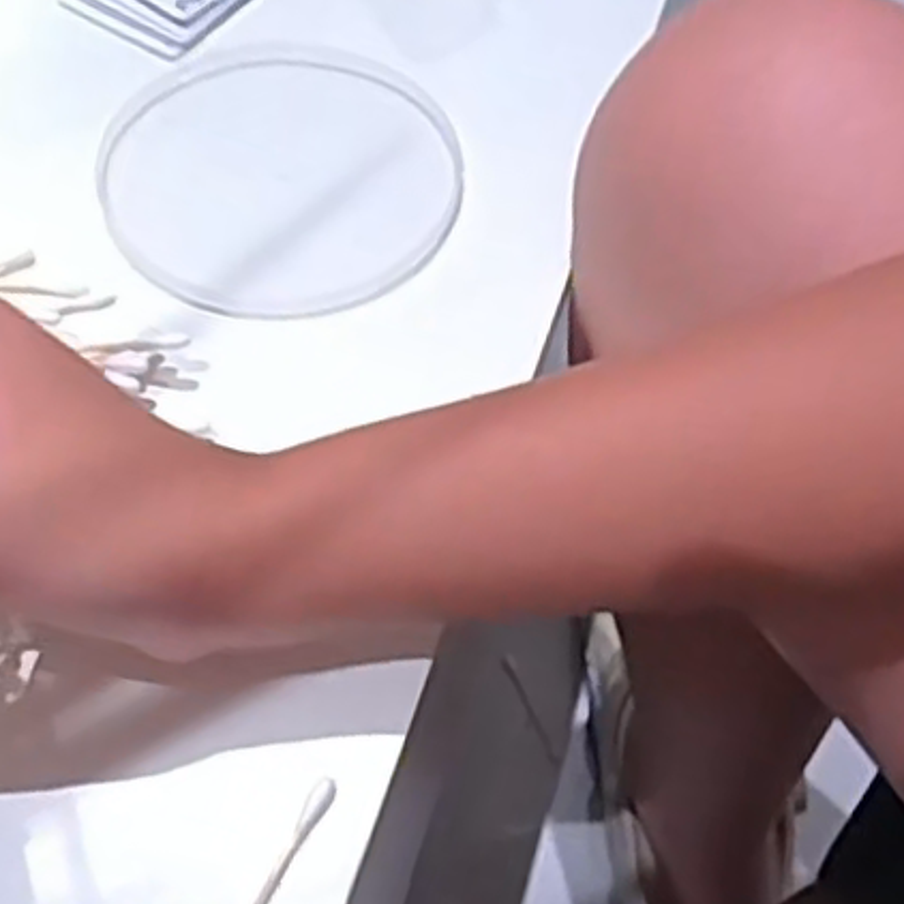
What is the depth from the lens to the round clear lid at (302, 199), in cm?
41.5
